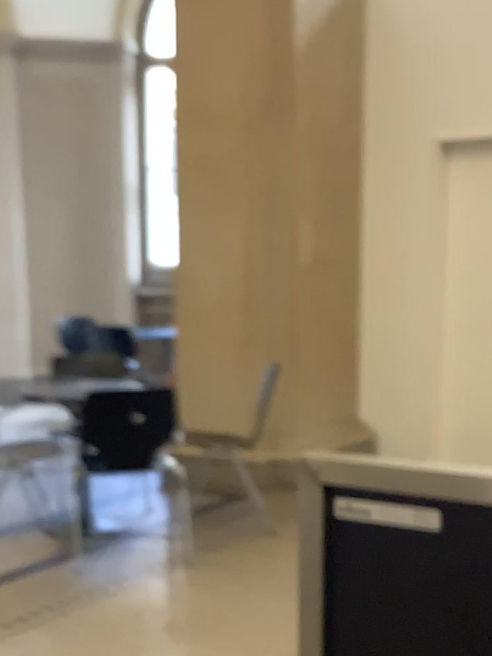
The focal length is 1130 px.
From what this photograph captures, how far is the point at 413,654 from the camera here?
3.82 feet

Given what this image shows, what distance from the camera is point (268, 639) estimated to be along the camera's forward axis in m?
3.94

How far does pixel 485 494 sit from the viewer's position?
111 centimetres

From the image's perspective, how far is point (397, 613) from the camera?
1171mm
